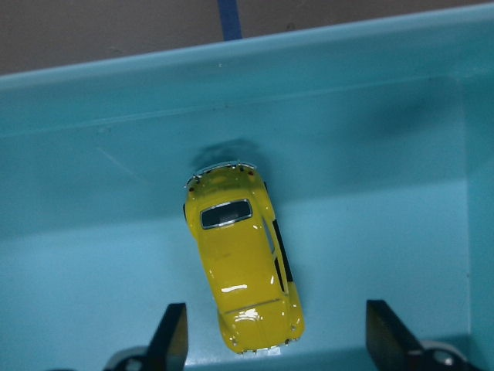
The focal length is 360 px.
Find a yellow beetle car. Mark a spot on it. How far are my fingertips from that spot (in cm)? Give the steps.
Where the fingertips would meet: at (275, 317), depth: about 16.0 cm
Yellow beetle car: at (240, 266), depth: about 17.9 cm
Forward = object depth - fingertip depth = 17.9 - 16.0 = 1.9 cm
Right of the fingertips: about -1.6 cm
Down from the fingertips: about -1.8 cm
Total distance = sqrt(forward^2 + right^2 + down^2) = sqrt(1.9^2 + (-1.6)^2 + (-1.8)^2) = 3.1 cm
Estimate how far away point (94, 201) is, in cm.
20.8
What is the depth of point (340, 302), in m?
0.217
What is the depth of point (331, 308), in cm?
21.7
